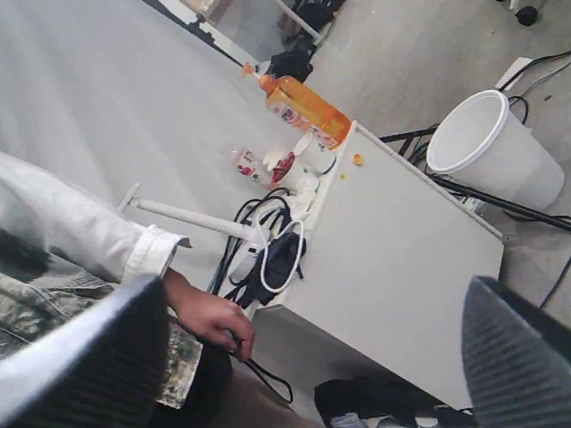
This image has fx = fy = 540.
How far is the point at 76,161 located from the point at 408,259 (centimetres)? Leave out the unit.
69.8
Check whether the distance from the camera to the point at 76,161 is below 90 centimetres. Yes or no?
No.
What's the depth of the point at 225,308 in this frame (centimetres)? Leave out the unit.
67.7
